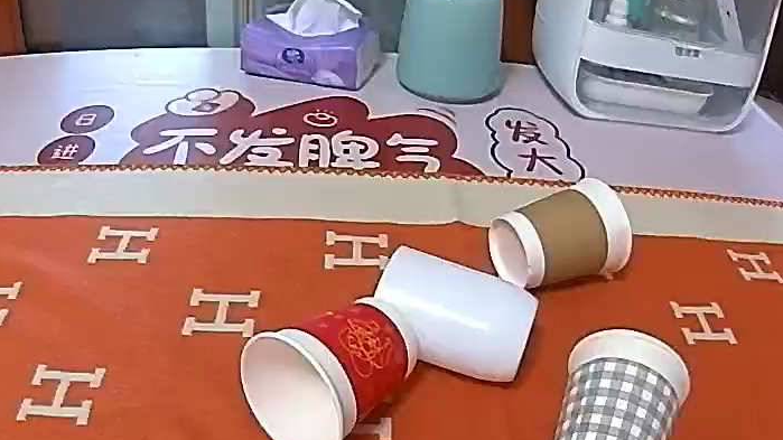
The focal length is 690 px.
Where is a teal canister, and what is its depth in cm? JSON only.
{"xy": [453, 22], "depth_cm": 67.0}
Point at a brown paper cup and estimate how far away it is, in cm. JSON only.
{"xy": [565, 235], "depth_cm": 46.4}
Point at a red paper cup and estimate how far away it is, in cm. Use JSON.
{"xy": [322, 376], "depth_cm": 33.7}
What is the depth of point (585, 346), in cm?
37.7
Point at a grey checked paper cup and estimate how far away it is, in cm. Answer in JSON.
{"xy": [626, 382], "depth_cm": 34.3}
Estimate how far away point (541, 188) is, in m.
0.607
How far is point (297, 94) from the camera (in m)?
0.727
